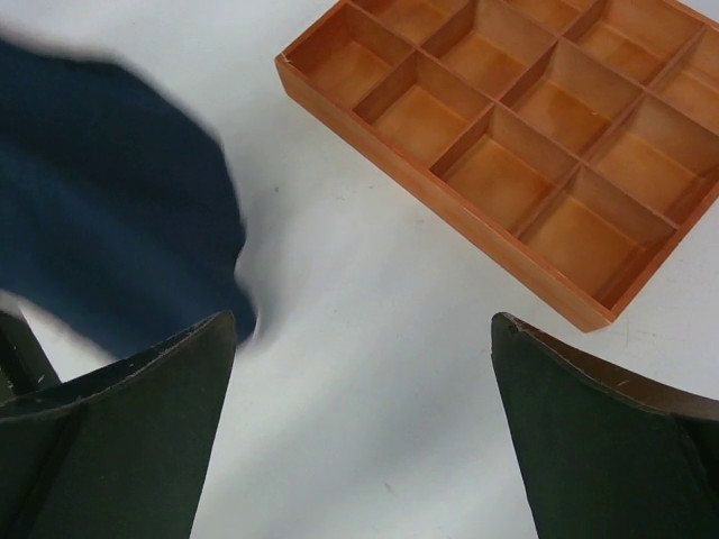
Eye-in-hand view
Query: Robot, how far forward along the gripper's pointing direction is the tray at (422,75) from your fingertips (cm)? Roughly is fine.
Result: Around 31 cm
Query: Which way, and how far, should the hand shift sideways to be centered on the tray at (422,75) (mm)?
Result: 55 mm right
